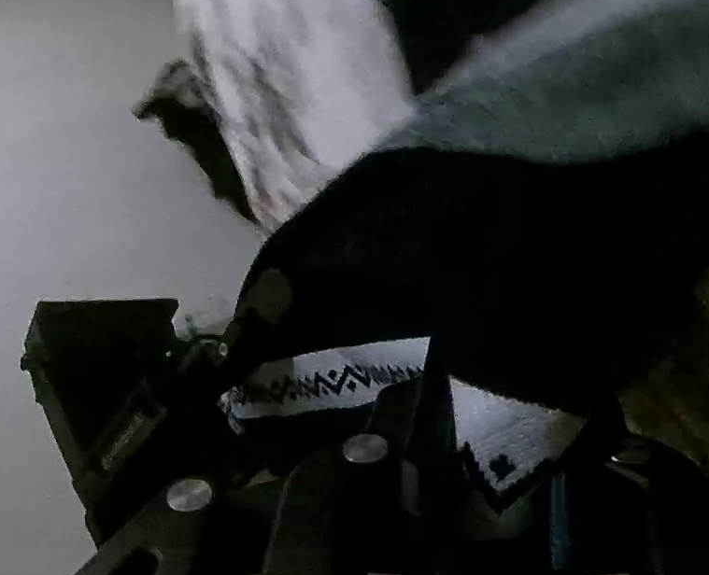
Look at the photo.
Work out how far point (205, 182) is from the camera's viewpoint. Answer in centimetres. ~190 centimetres
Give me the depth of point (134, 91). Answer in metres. ~1.80 metres
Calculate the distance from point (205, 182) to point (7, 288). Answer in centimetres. ~79 centimetres
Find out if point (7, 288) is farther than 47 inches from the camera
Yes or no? yes
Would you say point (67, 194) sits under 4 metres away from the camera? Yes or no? yes
